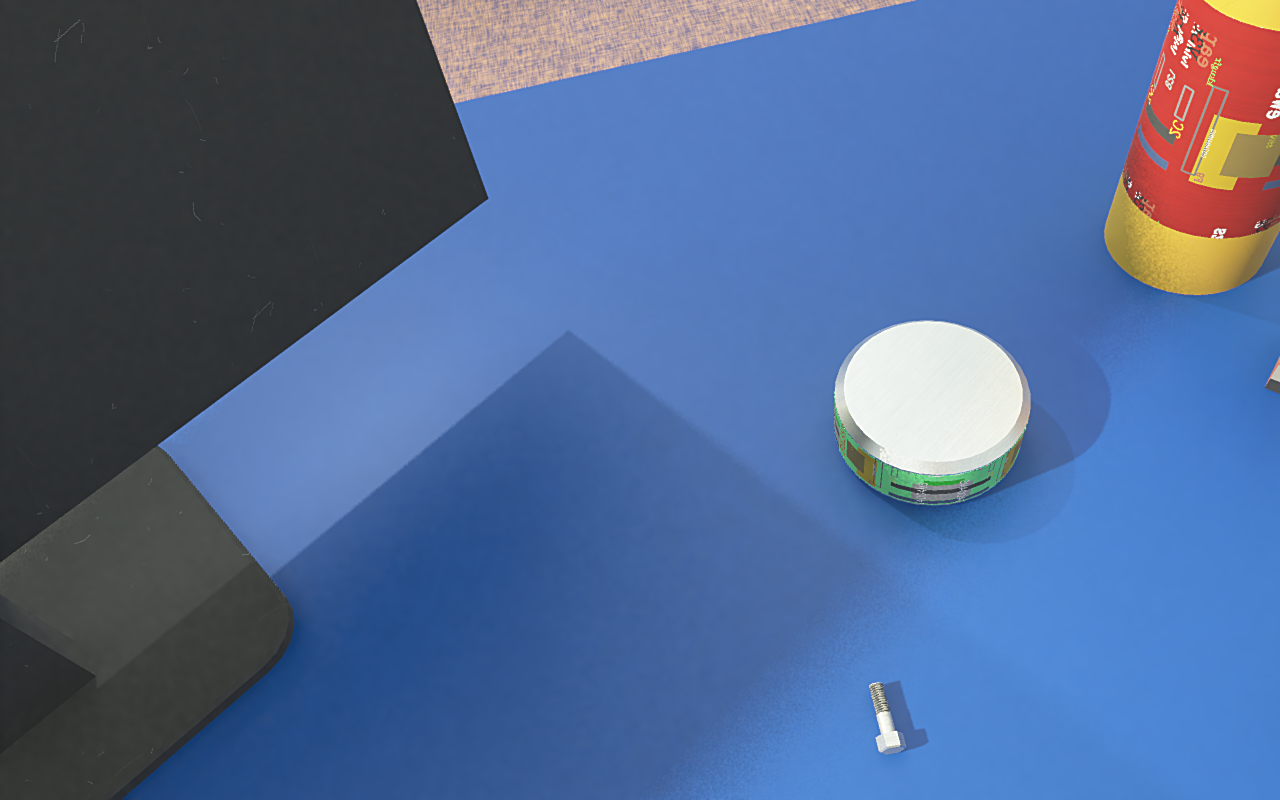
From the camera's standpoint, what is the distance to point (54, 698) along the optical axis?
0.443 meters

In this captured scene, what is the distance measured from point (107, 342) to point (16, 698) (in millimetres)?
163

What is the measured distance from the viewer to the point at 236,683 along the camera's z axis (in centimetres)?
44.1

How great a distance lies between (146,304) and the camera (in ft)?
1.315

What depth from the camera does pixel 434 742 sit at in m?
0.423

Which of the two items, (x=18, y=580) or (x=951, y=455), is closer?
(x=951, y=455)

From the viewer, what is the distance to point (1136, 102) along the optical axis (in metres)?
0.581

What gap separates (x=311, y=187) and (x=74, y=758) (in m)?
0.266

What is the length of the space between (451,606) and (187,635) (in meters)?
0.122

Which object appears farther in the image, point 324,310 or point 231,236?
point 324,310

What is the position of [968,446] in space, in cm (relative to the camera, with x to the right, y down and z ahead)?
(14.0, 2.0, 42.7)

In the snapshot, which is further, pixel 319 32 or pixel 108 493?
pixel 108 493

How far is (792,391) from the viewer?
0.499m

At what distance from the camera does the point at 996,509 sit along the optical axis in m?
0.447

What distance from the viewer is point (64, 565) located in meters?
0.491

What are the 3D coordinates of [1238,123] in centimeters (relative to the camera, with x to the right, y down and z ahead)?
(24.9, -11.5, 41.6)

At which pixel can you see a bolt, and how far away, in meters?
[885, 722], 0.393 meters

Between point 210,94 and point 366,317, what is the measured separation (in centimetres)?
21.0
